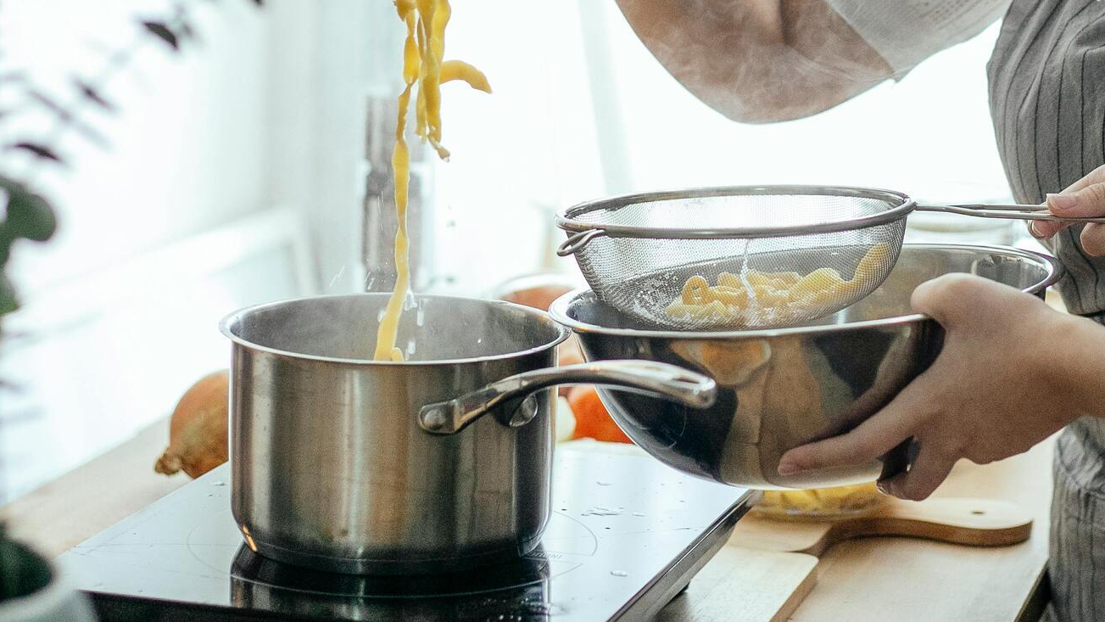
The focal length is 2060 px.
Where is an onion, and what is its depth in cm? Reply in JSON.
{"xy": [198, 428], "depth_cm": 125.6}
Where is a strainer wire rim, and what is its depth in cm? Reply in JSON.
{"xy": [740, 232], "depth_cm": 108.7}
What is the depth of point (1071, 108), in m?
1.26
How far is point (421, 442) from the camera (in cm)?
97.0
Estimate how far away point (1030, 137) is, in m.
1.29
